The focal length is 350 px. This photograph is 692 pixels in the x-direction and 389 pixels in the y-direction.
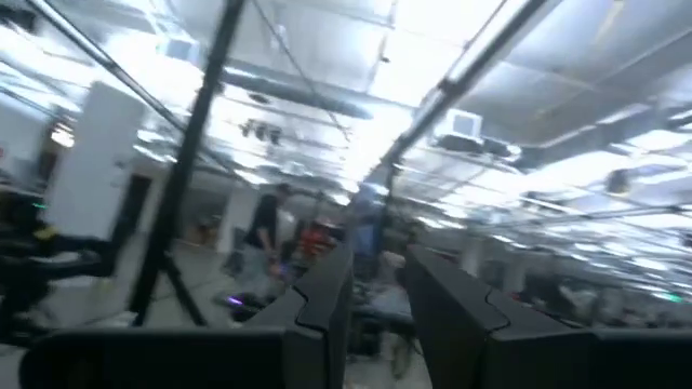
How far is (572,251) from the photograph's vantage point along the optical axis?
13.420 ft

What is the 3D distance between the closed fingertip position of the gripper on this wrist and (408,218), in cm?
429.5

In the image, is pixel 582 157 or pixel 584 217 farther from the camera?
pixel 584 217

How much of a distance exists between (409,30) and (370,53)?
414mm

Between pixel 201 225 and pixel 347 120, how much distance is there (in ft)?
6.508

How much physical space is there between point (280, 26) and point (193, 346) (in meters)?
3.268

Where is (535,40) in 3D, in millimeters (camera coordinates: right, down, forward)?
(1375, -1143, 2545)

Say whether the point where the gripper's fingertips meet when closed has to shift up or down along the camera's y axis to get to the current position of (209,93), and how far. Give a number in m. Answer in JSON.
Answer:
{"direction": "up", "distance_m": 0.250}

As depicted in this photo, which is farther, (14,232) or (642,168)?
(642,168)

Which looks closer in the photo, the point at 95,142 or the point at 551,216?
the point at 95,142

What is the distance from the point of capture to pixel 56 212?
276.7cm

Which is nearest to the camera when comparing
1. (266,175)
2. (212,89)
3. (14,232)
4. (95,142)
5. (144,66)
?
(14,232)

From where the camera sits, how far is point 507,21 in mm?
2349

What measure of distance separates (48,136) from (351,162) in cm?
322.2

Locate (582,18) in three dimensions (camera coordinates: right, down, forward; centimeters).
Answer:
(156.1, -118.5, 231.2)

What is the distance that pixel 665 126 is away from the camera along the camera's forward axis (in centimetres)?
301.3

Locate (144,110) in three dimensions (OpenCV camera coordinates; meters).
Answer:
(-1.881, -0.793, 3.216)

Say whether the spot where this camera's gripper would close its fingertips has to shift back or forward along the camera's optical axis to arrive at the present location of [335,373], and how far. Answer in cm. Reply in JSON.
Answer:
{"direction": "back", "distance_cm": 3.8}

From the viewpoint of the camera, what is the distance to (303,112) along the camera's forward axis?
3.852m

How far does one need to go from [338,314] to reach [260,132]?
4280 mm

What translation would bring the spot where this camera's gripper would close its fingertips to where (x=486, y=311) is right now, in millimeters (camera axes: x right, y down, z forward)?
(15, 3, -44)

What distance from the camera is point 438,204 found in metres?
4.345

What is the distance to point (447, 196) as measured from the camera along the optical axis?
4.360 m

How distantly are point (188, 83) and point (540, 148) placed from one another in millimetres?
3685

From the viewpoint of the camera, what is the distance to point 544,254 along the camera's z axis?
13.529ft

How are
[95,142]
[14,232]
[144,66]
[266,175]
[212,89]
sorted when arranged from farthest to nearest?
1. [266,175]
2. [144,66]
3. [95,142]
4. [212,89]
5. [14,232]

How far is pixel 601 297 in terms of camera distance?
3.941 meters
